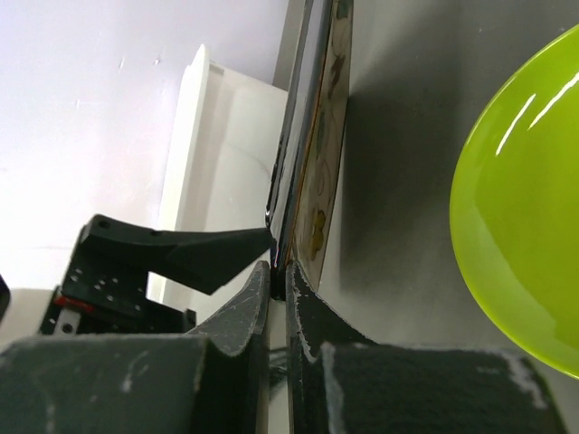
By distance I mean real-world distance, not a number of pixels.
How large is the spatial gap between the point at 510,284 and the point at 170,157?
586 millimetres

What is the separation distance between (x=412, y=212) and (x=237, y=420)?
0.764 ft

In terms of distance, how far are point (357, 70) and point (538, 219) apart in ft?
0.806

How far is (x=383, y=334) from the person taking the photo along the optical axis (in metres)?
0.269

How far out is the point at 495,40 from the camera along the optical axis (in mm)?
211

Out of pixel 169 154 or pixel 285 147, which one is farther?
pixel 169 154

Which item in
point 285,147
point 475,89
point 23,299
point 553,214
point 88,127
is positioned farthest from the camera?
point 88,127

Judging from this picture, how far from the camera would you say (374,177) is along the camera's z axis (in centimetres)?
30.7

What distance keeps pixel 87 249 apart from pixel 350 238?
8.38 inches

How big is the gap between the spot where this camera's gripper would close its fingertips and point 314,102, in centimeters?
6.9

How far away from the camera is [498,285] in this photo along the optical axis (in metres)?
0.176

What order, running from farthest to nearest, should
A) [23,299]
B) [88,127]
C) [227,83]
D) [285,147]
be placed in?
[88,127], [227,83], [23,299], [285,147]

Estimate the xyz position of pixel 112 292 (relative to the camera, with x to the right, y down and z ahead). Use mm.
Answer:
(-107, 44, 214)

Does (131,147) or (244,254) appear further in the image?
(131,147)

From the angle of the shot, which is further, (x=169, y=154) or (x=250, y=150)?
(x=169, y=154)

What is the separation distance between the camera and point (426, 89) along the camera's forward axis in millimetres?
261

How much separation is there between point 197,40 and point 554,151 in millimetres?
627

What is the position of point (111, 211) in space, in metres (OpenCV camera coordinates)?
(-0.332, -0.017, 0.658)

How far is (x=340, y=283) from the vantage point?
1.100ft

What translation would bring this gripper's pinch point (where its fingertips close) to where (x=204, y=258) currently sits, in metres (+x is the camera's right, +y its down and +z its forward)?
(-0.055, 0.006, 0.095)

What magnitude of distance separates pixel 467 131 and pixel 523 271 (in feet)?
0.311

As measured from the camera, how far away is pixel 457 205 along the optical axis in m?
0.199

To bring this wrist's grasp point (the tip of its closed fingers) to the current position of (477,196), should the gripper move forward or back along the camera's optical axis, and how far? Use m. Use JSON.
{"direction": "forward", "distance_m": 0.045}

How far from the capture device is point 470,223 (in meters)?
0.193

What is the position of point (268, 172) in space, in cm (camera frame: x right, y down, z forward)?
(-2.5, -5.7, 42.2)

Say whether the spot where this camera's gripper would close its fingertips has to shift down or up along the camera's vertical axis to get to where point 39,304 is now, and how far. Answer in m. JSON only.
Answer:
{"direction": "down", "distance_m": 0.028}

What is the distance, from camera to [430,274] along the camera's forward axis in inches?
9.23
